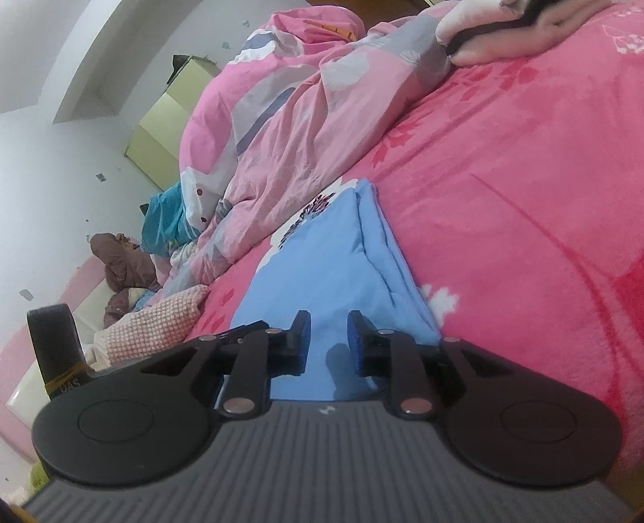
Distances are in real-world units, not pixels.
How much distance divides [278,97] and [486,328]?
29.58 inches

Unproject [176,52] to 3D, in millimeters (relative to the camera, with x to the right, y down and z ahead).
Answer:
(-1450, -1882, 2187)

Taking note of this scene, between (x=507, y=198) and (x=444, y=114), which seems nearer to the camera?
(x=507, y=198)

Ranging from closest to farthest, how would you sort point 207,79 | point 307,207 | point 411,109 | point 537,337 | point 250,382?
point 250,382 → point 537,337 → point 411,109 → point 307,207 → point 207,79

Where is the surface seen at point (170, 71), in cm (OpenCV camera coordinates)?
(-153.2, -171.2, 227.7)

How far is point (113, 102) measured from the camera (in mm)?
2348

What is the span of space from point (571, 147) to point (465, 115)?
7.38 inches

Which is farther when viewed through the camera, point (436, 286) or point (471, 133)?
point (471, 133)

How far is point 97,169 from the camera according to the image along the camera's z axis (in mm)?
1843

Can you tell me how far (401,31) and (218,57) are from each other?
2479 mm

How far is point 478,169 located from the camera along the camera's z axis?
201 mm

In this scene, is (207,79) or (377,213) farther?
(207,79)

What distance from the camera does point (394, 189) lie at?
307 millimetres

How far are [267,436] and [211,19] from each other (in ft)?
10.315

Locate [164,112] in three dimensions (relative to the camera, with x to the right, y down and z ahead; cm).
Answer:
(-135.4, -111.5, 205.5)

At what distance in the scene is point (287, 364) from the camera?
92 mm

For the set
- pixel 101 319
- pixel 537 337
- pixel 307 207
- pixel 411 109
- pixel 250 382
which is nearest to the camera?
pixel 250 382

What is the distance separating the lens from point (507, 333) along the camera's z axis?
10.3cm

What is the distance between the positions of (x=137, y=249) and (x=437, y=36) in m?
1.535

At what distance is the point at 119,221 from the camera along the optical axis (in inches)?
70.72

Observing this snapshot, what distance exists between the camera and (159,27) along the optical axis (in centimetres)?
201.5

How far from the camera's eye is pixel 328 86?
55.9 centimetres
